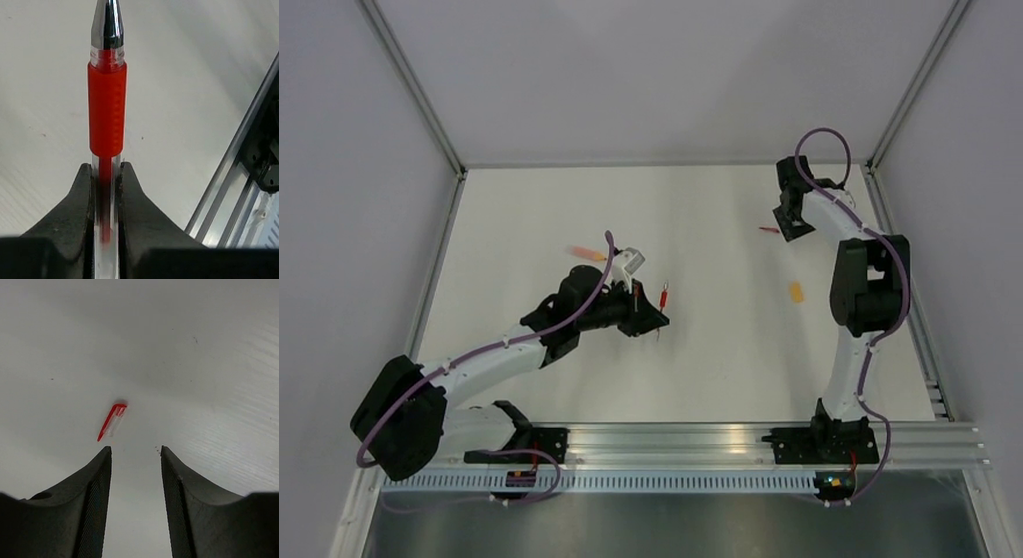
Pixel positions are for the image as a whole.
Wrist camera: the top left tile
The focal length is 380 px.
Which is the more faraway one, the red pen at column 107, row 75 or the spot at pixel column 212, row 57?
The spot at pixel column 212, row 57, it's more distant.
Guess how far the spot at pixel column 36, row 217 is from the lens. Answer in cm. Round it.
Estimated at 27 cm.
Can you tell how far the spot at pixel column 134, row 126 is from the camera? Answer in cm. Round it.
34 cm or so.
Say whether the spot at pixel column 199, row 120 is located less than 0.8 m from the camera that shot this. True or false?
true
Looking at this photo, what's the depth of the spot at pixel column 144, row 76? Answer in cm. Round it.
36 cm or so.
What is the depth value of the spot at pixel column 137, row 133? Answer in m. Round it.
I'd estimate 0.34 m.
